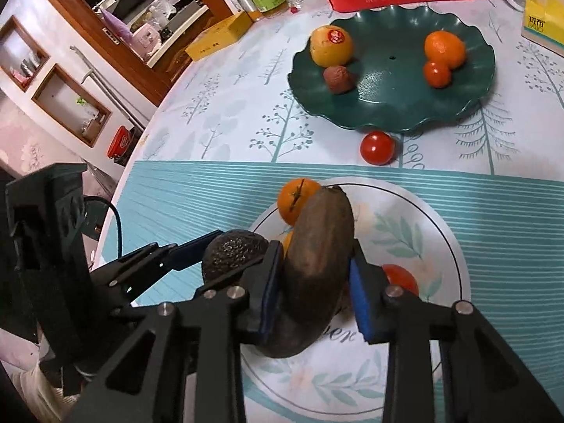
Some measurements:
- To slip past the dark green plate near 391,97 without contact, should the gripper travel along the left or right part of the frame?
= left
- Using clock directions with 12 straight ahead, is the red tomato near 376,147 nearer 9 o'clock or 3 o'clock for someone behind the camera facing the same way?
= 3 o'clock
